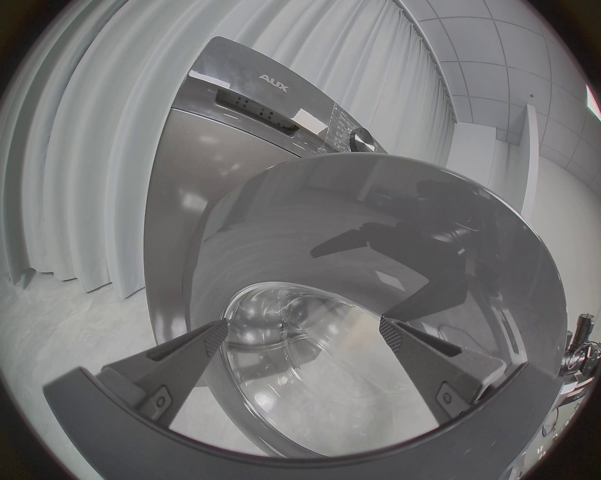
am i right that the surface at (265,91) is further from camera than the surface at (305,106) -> Nope.
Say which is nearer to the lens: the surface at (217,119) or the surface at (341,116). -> The surface at (217,119).
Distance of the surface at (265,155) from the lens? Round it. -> 0.21 m.
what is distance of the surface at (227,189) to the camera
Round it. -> 0.21 m.
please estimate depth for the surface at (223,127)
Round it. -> 0.17 m.
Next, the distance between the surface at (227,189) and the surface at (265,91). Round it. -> 0.14 m.
